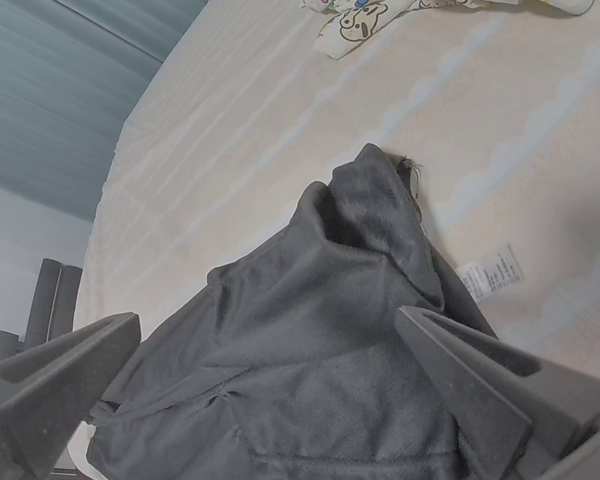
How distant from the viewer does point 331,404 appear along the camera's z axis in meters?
0.15

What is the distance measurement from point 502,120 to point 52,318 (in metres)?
2.33

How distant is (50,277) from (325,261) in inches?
92.49

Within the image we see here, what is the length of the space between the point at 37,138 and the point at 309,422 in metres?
2.27

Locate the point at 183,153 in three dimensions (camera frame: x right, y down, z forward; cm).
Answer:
(-19.7, -14.3, 42.9)

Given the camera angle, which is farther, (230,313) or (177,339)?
(177,339)

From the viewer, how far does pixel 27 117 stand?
116.8cm

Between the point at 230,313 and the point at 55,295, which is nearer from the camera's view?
the point at 230,313

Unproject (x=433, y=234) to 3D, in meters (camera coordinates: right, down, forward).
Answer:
(0.076, -0.001, 0.153)

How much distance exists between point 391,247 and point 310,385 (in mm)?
93

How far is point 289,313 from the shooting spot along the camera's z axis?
0.559 feet

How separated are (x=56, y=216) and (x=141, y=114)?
5.676 ft

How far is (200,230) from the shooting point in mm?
317

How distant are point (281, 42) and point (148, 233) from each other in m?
0.37

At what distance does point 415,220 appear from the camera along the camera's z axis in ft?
0.45

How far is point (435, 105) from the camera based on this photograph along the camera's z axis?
6.48 inches

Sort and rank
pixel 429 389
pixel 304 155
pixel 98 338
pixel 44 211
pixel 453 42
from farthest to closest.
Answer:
pixel 44 211 → pixel 304 155 → pixel 453 42 → pixel 429 389 → pixel 98 338

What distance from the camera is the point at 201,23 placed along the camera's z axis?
0.76m

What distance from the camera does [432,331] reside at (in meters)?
0.08

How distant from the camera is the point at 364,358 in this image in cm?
14.7

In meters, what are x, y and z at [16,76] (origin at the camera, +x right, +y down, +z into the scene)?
(-1.685, -0.882, 0.939)

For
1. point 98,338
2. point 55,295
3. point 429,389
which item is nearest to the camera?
point 98,338

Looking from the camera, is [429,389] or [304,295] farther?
[304,295]
